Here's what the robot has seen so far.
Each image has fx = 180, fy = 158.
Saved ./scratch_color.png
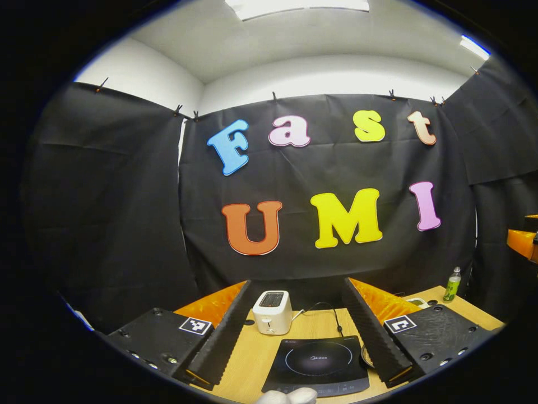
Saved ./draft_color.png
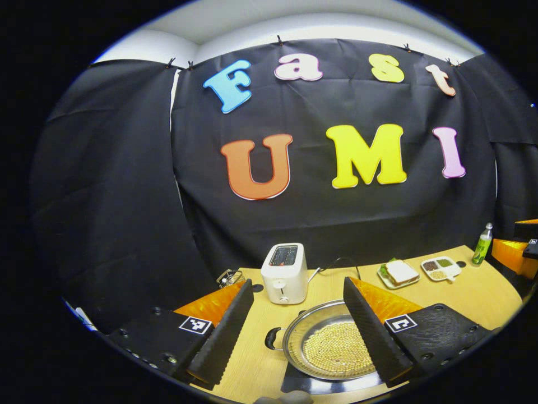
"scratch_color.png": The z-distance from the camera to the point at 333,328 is 51.1cm.
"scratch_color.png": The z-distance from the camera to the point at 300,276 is 79.6cm.
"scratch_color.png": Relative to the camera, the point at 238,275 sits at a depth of 85.1cm.
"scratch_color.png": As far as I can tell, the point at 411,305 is 6.6cm from the camera.
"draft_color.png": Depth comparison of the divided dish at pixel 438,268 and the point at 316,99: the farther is the point at 316,99.
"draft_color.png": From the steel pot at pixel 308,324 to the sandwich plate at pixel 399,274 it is 37.1cm.
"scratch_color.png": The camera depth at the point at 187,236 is 94.0cm.
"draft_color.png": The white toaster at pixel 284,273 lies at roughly 45.5cm from the camera.
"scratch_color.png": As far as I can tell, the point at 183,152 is 102.5cm from the camera.
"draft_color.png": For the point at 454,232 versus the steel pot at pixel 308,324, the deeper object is the point at 454,232.
